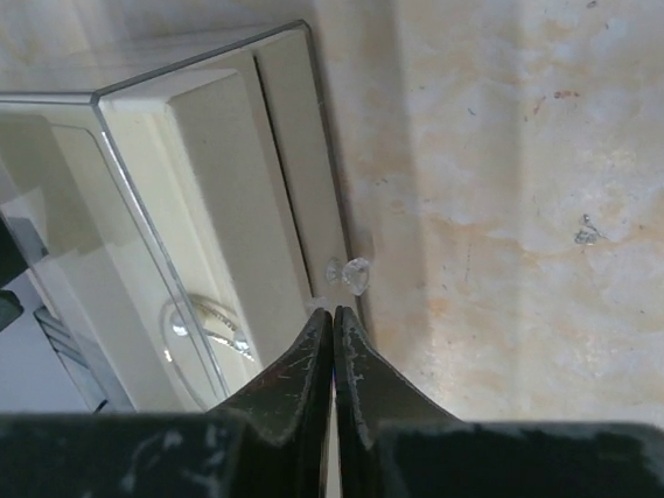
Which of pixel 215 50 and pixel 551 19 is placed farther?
pixel 215 50

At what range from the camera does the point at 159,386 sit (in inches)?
11.43

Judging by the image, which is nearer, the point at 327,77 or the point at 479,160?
the point at 479,160

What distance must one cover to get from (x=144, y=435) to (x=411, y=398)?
58mm

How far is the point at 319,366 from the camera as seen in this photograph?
99 mm

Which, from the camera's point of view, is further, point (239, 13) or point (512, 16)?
point (239, 13)

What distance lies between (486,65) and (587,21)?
0.118 feet

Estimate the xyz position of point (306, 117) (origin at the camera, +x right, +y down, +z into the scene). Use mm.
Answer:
(-11, -57, 217)

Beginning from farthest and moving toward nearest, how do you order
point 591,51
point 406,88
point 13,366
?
point 13,366 > point 406,88 > point 591,51

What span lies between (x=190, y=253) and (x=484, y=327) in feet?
0.477

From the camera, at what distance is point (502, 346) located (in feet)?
0.805

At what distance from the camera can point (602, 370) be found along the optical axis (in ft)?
0.716

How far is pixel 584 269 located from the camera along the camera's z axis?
199 mm

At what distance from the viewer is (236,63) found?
7.02 inches

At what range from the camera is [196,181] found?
159 mm

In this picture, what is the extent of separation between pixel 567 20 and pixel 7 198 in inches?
9.85

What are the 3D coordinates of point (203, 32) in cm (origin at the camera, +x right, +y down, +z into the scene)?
(-6.4, -10.8, 25.1)

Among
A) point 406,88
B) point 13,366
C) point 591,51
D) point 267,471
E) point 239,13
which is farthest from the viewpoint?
point 13,366

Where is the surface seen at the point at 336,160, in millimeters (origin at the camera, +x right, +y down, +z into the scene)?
(2, -43, 246)

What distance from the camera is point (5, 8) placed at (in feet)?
1.155

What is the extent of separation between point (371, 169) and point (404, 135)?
0.026 meters

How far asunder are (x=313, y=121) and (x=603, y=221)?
125mm

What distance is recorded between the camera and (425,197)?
0.742ft
